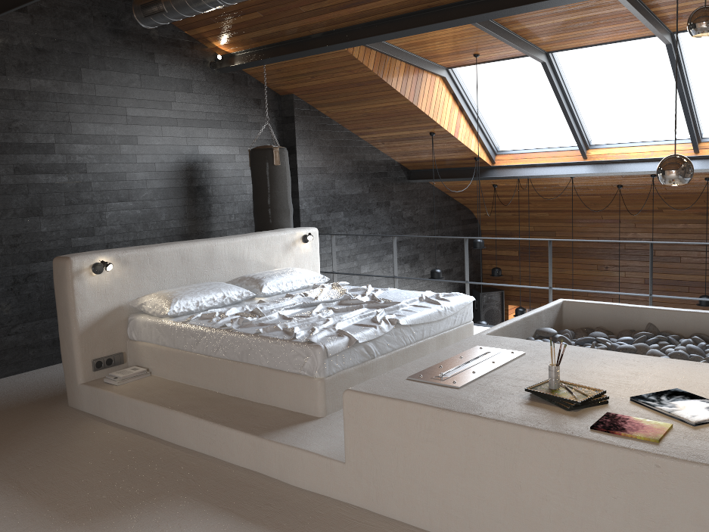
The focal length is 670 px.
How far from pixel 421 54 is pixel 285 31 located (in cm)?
176

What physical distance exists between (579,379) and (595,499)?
805mm

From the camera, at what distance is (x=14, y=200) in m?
5.83

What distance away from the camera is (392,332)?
4.39 metres

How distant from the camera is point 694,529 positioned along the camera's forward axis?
7.41 ft

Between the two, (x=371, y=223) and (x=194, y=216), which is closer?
(x=194, y=216)

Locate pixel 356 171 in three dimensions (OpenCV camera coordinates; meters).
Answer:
(0.02, -1.30, 9.21)

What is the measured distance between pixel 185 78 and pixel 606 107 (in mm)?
4858

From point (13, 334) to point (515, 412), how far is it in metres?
4.77

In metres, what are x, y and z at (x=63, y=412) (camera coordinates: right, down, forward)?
(-2.08, 1.05, 4.86)

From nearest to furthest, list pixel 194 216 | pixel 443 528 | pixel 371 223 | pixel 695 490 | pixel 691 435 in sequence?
pixel 695 490
pixel 691 435
pixel 443 528
pixel 194 216
pixel 371 223

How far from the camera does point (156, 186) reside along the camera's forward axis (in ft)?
22.8

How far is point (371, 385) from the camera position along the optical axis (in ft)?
10.6

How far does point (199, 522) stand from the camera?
3.18 m

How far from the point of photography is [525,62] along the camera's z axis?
781 cm

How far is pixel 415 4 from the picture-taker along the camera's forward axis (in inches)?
227

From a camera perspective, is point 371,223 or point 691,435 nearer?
point 691,435

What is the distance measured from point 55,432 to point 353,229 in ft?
17.7

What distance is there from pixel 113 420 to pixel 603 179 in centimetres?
703

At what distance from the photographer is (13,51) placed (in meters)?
5.76

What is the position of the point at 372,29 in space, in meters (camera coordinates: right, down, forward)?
(0.17, -2.20, 6.21)

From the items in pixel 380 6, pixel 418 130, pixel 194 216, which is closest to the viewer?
pixel 380 6

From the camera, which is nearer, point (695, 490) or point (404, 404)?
point (695, 490)
